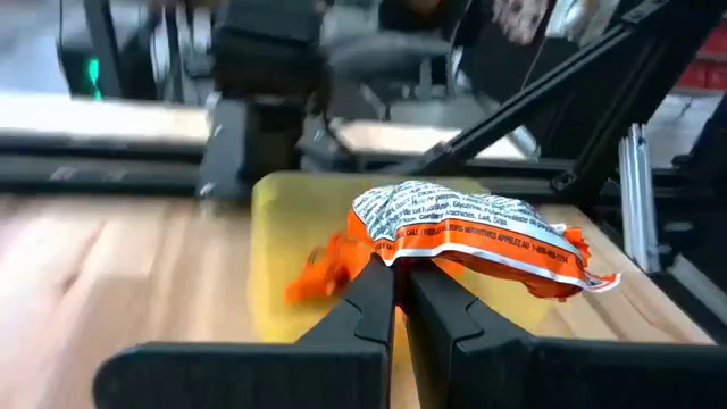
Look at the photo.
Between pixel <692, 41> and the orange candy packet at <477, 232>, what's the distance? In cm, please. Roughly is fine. ~39 centimetres.
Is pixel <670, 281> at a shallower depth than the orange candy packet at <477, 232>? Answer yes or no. No.
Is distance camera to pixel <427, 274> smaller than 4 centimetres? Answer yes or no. No.
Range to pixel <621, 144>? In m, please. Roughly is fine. ~0.39 metres.
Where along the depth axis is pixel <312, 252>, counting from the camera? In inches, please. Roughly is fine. ~11 inches.
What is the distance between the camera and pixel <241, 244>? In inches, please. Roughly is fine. ~12 inches.
